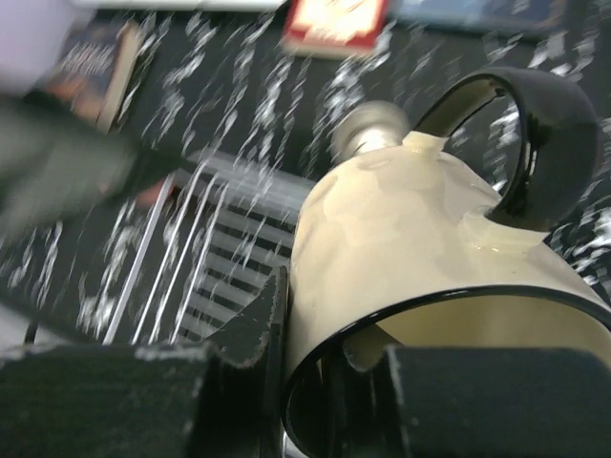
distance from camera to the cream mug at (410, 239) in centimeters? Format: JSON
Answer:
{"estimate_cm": 9.3}
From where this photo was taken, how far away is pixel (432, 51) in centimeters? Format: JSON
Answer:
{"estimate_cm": 48.6}
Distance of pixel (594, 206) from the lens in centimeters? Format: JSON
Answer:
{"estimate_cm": 41.0}
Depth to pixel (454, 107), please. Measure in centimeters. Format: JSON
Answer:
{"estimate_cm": 11.4}
